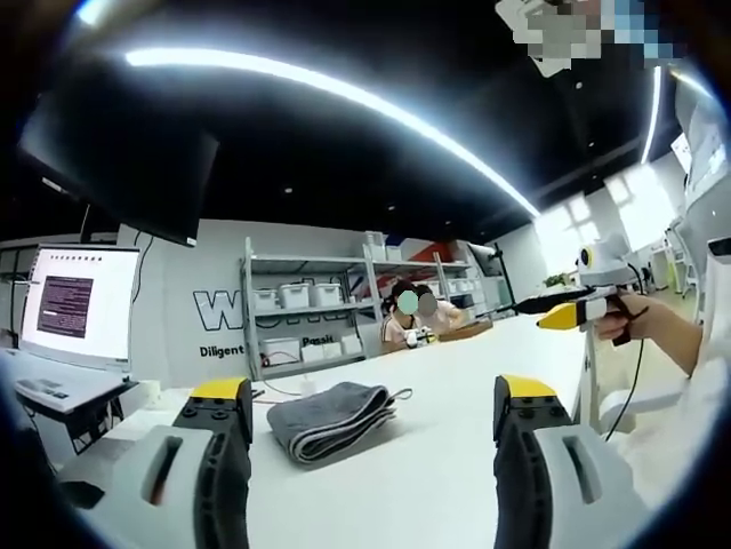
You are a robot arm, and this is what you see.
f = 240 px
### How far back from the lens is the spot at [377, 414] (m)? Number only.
0.31

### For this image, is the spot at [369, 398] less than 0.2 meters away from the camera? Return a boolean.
False

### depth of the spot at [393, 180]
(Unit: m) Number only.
3.05

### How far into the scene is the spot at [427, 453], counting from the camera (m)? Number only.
0.23

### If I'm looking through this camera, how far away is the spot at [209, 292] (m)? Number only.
2.34

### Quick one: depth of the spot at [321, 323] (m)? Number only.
3.09

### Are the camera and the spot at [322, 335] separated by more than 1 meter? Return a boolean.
True

